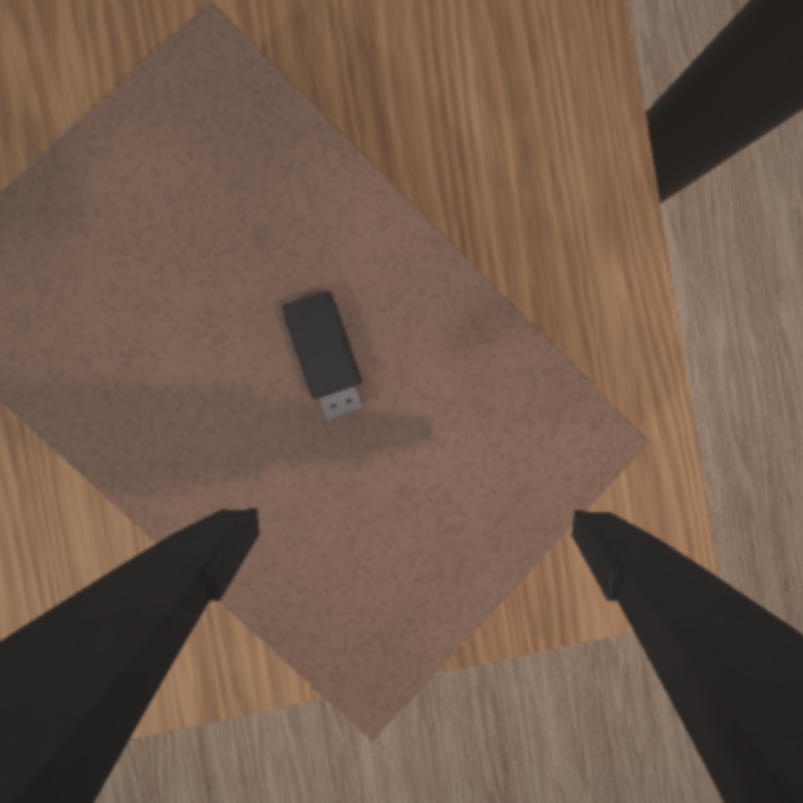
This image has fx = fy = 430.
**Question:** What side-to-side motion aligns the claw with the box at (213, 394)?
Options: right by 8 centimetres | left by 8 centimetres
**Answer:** left by 8 centimetres

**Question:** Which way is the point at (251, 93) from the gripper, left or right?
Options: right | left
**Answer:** left

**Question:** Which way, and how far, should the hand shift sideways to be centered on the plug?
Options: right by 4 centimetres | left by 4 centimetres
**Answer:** left by 4 centimetres

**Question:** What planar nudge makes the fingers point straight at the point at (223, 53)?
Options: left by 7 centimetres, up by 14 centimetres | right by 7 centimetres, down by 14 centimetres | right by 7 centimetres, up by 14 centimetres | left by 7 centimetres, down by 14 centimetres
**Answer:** left by 7 centimetres, up by 14 centimetres

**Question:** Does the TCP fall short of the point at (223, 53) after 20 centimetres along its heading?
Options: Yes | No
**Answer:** No

